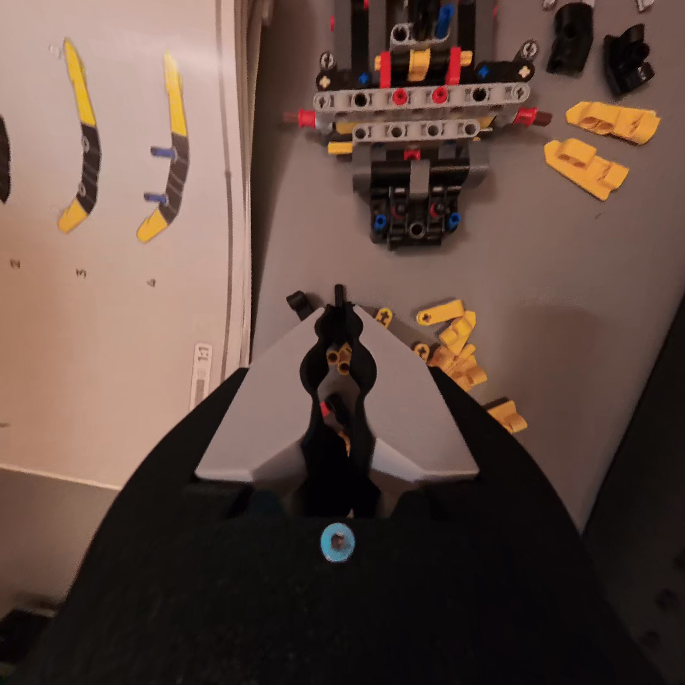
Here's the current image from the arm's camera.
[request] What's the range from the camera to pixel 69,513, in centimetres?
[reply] 16.9 cm
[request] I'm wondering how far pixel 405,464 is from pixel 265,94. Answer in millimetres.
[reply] 181 mm
